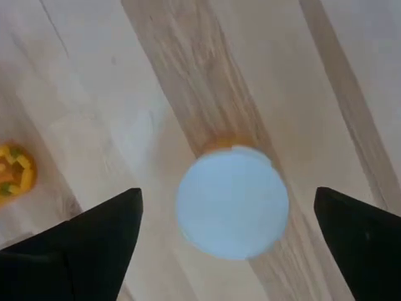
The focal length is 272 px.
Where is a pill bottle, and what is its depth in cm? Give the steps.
Pixel: (232, 201)
Edges: (192, 243), (272, 163)
Size in pixels = sqrt((272 - 192)^2 + (243 - 163)^2) = 113 px
Actual size ≈ 4.5 cm
Depth = focal length * actual size / size in pixels = 272 * 4.5 / 113 = 10.8 cm
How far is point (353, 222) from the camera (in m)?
0.082
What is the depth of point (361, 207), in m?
0.084
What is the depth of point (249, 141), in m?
0.165
